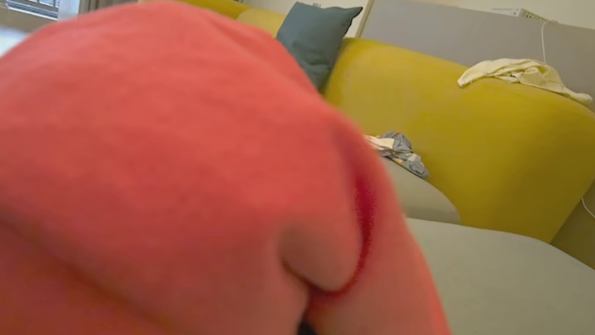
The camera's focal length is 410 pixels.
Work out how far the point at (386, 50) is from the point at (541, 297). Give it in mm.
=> Around 1105 mm.
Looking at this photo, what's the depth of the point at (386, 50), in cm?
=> That's 158.1 cm.
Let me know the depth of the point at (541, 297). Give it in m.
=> That's 0.670 m.
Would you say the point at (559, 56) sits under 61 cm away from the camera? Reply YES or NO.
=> NO.
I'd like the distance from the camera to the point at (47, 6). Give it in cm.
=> It's roughly 308.2 cm from the lens.
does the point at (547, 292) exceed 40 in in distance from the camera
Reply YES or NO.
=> NO.
